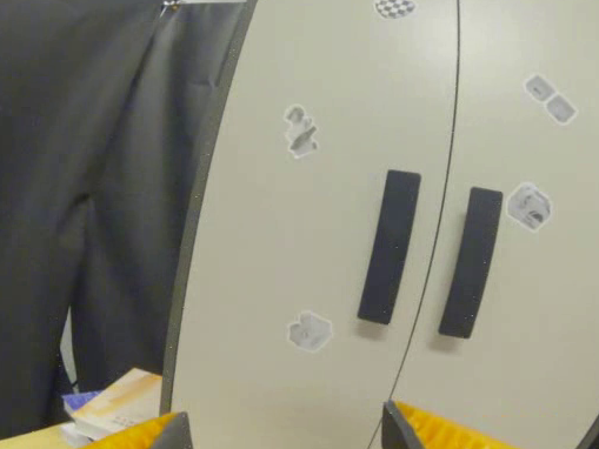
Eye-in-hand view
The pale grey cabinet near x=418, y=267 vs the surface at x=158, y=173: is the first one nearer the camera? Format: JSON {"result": true}
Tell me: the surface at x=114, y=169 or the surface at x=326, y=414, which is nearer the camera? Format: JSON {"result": "surface at x=326, y=414"}
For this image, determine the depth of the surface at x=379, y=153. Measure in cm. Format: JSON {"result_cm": 36.1}
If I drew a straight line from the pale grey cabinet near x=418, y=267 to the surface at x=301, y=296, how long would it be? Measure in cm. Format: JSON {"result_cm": 12.3}
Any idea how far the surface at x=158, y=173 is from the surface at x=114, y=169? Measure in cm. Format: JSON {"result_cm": 14.5}
